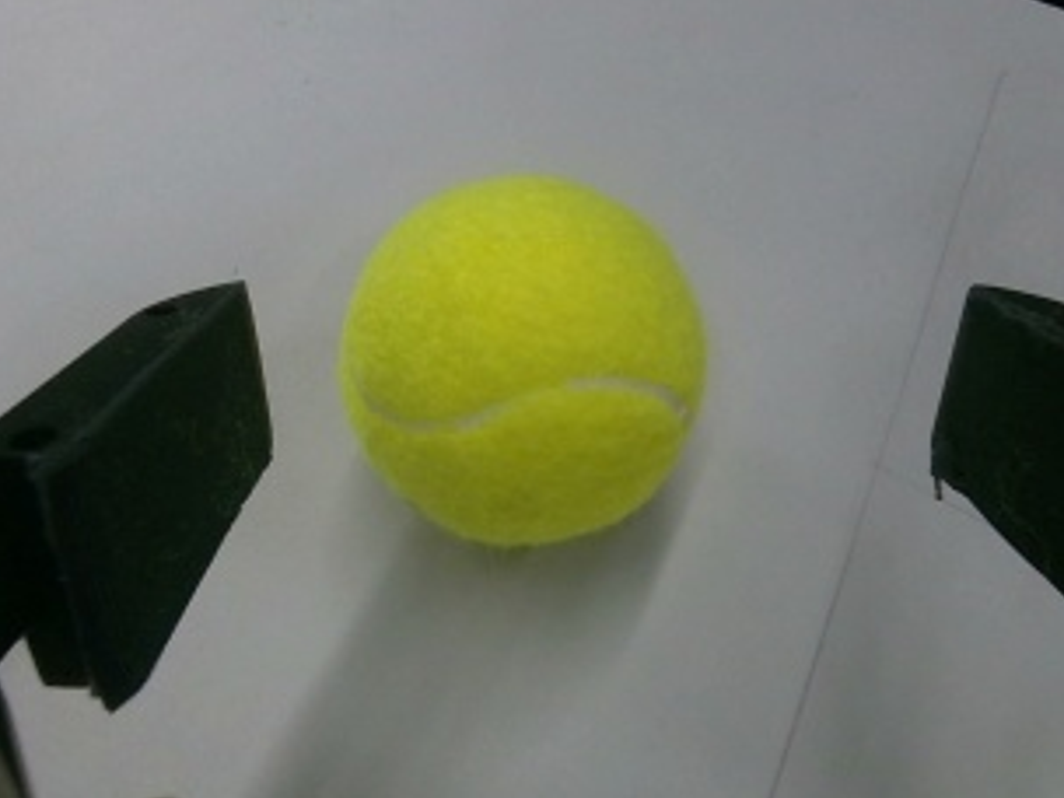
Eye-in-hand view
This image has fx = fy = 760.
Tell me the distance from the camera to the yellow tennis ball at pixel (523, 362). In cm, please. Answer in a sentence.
From the viewpoint of this photo, the yellow tennis ball at pixel (523, 362) is 11.2 centimeters away.
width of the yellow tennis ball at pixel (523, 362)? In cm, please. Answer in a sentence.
The real-world width of the yellow tennis ball at pixel (523, 362) is close to 6.1 centimeters.
